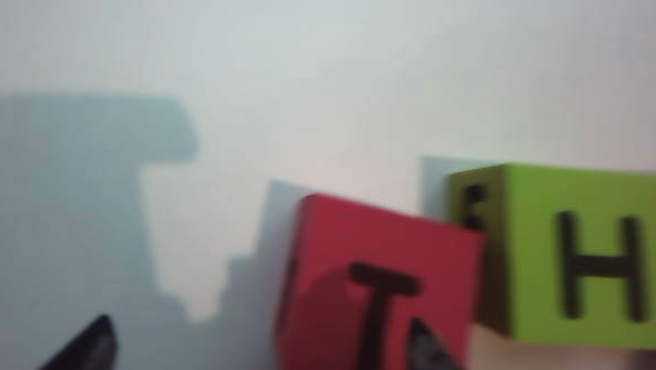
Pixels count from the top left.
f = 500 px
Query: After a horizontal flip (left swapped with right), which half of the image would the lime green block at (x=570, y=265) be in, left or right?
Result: left
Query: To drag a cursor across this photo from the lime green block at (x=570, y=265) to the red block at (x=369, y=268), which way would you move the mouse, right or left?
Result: left
